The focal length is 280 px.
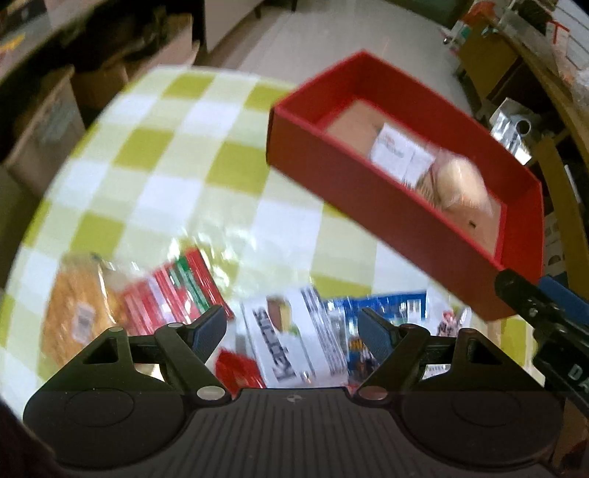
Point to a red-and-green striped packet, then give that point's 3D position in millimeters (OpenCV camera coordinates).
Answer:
(173, 294), at (-90, 34, 188)

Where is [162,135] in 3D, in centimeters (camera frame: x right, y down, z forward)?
(-13.9, -12.0, 25.0)

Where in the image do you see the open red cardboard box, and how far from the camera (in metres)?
(368, 191), 0.203 metres

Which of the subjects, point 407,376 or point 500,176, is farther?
point 500,176

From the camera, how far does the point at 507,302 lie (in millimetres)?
120

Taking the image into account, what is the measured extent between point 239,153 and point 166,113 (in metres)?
0.11

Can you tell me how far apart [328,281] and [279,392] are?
164mm

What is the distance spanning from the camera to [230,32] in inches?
30.90

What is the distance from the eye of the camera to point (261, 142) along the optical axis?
26.2cm

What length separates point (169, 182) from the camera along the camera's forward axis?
0.23 m

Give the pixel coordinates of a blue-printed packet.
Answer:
(383, 313)

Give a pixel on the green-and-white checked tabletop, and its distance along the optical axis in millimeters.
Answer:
(177,154), 243 millimeters

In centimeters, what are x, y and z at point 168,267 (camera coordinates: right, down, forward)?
(-9.7, 1.5, 19.6)

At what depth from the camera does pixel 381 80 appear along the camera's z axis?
0.28 m

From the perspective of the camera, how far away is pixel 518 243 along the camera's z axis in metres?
0.24

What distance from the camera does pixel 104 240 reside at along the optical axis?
202 millimetres

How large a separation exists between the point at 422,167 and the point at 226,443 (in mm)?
300

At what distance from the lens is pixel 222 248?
0.22m

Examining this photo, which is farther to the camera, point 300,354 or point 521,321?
point 521,321

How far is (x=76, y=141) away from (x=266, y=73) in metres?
0.58

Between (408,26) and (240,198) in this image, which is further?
(408,26)
